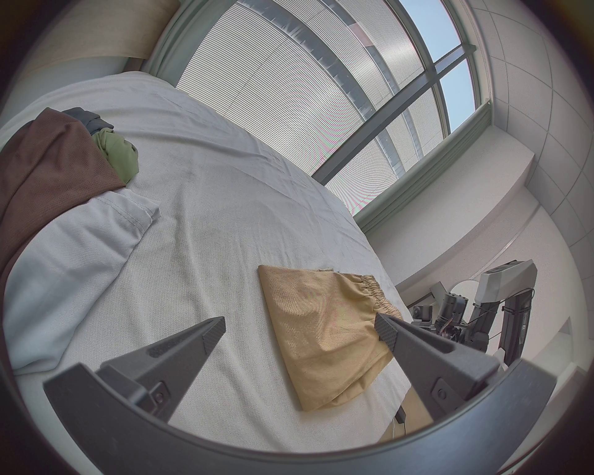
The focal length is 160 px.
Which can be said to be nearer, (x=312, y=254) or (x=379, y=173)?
(x=312, y=254)

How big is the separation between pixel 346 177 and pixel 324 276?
4.580ft

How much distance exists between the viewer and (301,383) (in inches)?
6.71

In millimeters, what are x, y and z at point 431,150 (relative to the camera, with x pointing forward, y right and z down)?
(1373, 1570, -1023)

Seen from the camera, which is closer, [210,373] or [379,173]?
[210,373]

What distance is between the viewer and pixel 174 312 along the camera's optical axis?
150 mm

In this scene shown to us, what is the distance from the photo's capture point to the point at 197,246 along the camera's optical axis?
227 mm

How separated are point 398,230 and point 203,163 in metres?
2.101

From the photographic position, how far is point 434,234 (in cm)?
152.8

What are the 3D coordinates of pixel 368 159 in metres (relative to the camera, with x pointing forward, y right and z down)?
(1.362, 0.685, -0.754)

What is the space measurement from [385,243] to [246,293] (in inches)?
80.25

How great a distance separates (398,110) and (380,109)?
16.0cm

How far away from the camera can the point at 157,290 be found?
15.0cm

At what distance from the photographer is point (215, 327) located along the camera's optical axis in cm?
7.5

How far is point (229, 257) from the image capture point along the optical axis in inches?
10.26

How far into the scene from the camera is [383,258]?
73.17 inches

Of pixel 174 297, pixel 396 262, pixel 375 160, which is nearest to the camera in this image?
pixel 174 297

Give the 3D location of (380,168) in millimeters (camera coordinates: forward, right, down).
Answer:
(1458, 861, -719)

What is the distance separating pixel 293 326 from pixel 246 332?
69mm

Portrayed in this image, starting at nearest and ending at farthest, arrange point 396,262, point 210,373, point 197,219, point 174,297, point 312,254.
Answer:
1. point 210,373
2. point 174,297
3. point 197,219
4. point 312,254
5. point 396,262

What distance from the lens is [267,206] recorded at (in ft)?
1.478

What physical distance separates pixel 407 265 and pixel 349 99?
182.9 cm

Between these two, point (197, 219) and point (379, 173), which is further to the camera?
point (379, 173)
